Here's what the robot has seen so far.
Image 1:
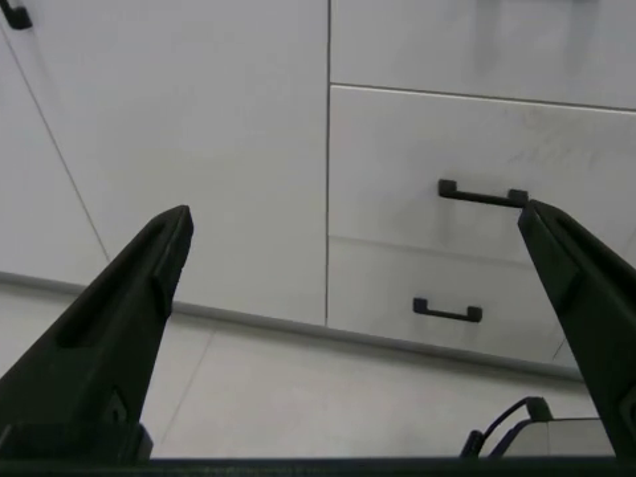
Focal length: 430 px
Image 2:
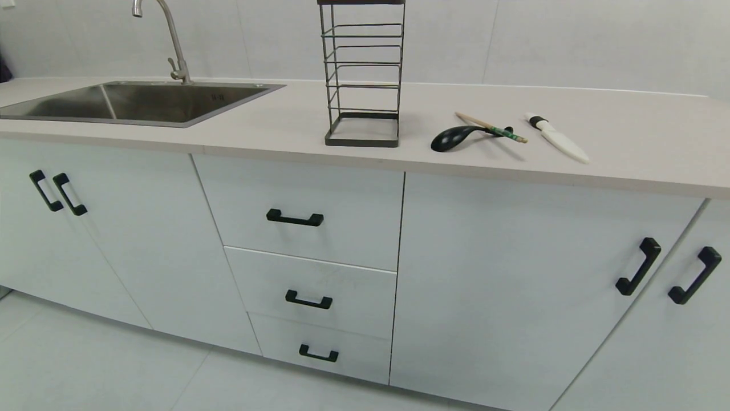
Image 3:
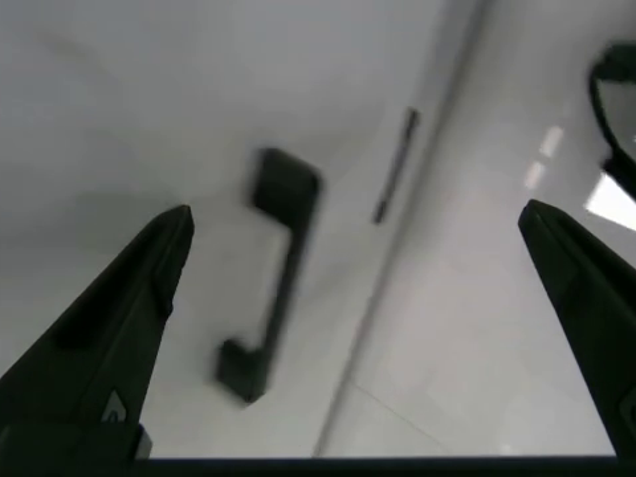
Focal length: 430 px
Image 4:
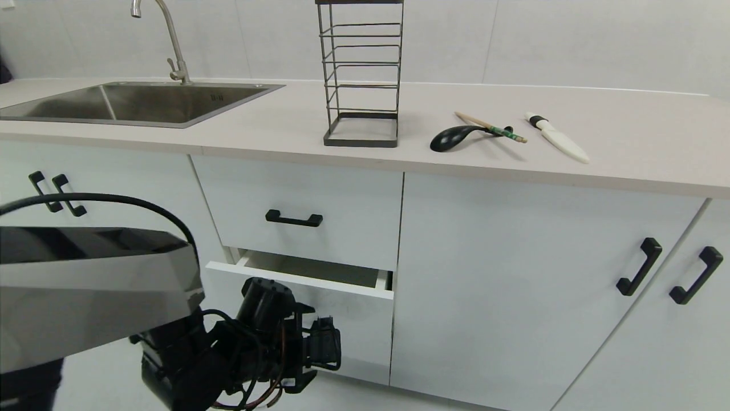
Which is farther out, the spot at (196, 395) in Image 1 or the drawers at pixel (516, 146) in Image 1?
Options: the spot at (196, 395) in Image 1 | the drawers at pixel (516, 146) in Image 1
the spot at (196, 395) in Image 1
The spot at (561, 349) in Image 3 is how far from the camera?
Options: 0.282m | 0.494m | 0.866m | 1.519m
0.494m
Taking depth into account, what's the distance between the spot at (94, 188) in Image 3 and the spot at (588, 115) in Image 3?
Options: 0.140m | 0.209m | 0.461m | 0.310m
0.461m
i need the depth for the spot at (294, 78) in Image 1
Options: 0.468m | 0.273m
0.468m
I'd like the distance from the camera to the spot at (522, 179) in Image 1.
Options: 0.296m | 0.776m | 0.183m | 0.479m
0.479m
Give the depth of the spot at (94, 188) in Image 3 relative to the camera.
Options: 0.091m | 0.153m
0.153m
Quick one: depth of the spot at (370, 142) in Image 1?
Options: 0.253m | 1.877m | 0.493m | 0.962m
0.493m
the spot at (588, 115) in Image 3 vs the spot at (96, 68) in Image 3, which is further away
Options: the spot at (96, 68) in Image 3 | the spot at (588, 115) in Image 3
the spot at (588, 115) in Image 3
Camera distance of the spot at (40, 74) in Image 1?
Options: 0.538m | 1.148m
0.538m
